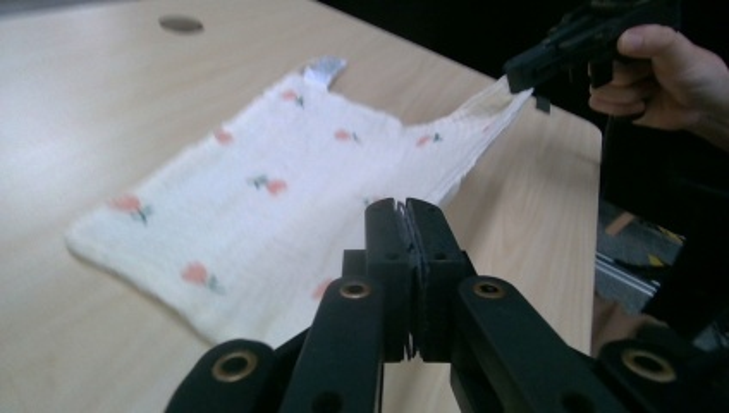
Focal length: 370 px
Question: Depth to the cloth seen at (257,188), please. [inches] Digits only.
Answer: 11.0

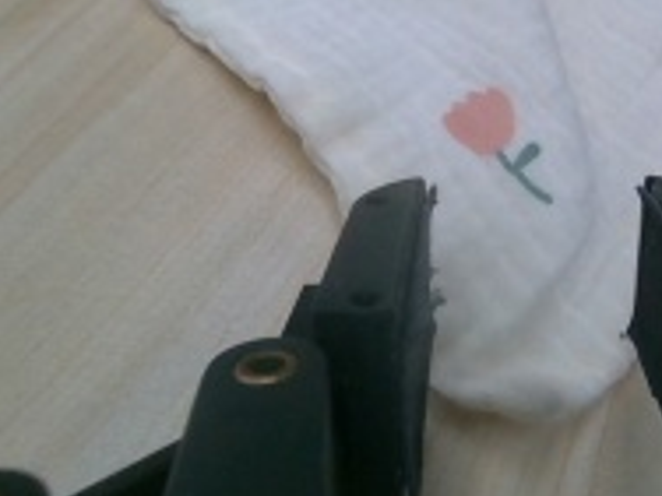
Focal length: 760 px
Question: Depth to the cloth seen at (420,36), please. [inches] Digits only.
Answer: 6.1

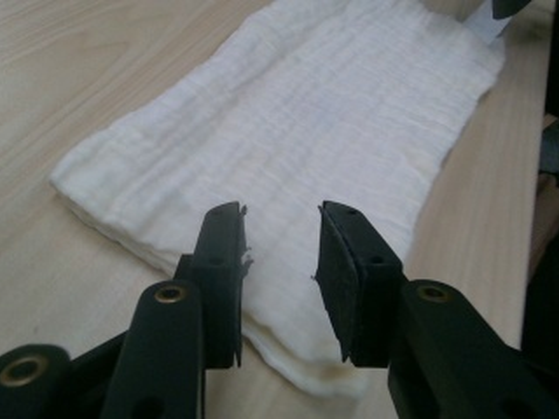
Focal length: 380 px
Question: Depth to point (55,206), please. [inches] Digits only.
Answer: 5.6

